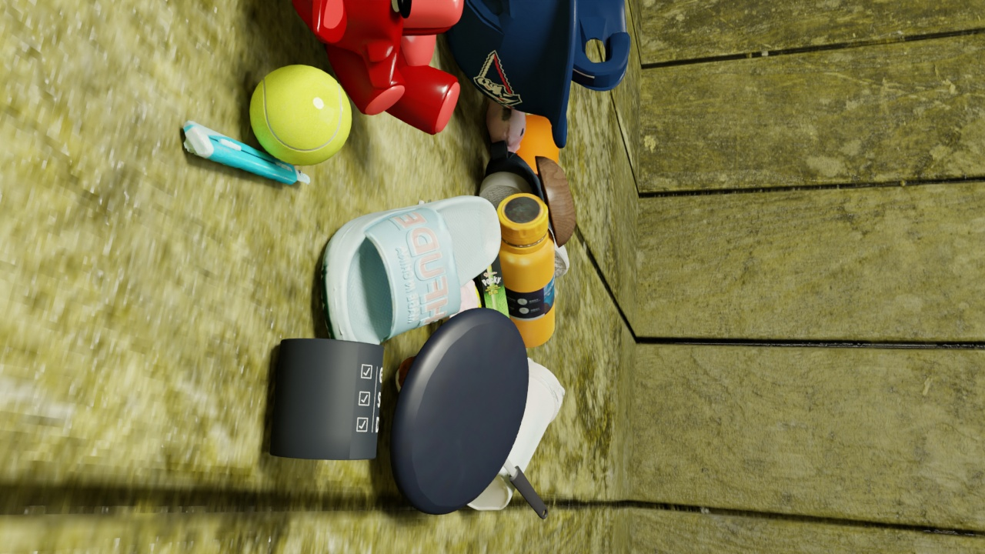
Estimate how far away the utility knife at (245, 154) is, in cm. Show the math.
Edges: (182, 128), (309, 183)
Actual span parallel to the image plane ≈ 9.1 cm
Apparent span = √((309 − 182)² + (183 − 128)²) = 138 px
Focal length ≈ 710 px
Depth = focal length × actual span / apparent span = 710 × 9.1 / 138 = 46.8 cm
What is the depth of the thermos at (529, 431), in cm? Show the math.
Edges: (548, 369), (489, 510)
Actual span parallel to the image plane ≈ 19.1 cm
Apparent span = √((548 − 489)² + (510 − 369)²) = 153 px
Depth = focal length × actual span / apparent span = 710 × 19.1 / 153 = 88.6 cm
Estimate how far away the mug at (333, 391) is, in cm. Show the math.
Edges: (326, 339), (326, 459)
Actual span parallel to the image plane ≈ 8.6 cm
Apparent span = 459 − 339 = 120 px
Depth = focal length × actual span / apparent span = 710 × 8.6 / 120 = 50.9 cm
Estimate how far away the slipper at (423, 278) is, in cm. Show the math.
Edges: (324, 252), (498, 251)
Actual span parallel to the image plane ≈ 15.2 cm
Apparent span = √((498 − 324)² + (252 − 251)²) = 174 px
Depth = focal length × actual span / apparent span = 710 × 15.2 / 174 = 62.0 cm
